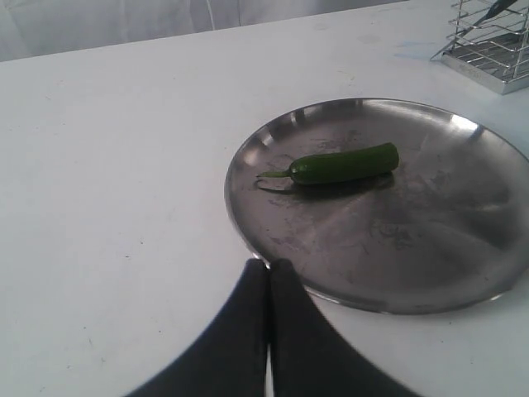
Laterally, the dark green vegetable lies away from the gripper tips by 71 mm right.
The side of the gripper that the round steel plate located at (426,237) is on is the right.
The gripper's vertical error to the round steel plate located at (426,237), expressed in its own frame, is 78 mm down.
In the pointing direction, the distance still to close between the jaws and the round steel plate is 176 mm.
